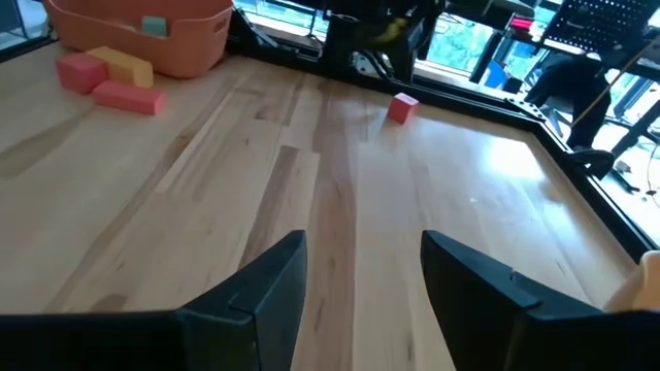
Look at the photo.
Q: Estimate how far from the lens the spot at 443,186 is. Roughly is fine. Write numbers in words.
A: thirty-nine centimetres
Q: Okay, the spot at 60,110 versus the spot at 337,132: which one's closer to the camera?
A: the spot at 60,110
Q: depth of the spot at 183,182
Roughly is fine. Write numbers in words.
A: twenty-nine centimetres
Q: How far is the spot at 246,256 from me, looking through this camera? Roughly is fine. Write numbers in words.
A: twenty-five centimetres
Q: Which of the spot at 637,142 or the spot at 405,147 is the shorter distance from the camera?
A: the spot at 405,147
Q: what's the real distance the spot at 60,110 to the spot at 443,186
Roughly is fine. Write numbers in words.
A: forty-one centimetres
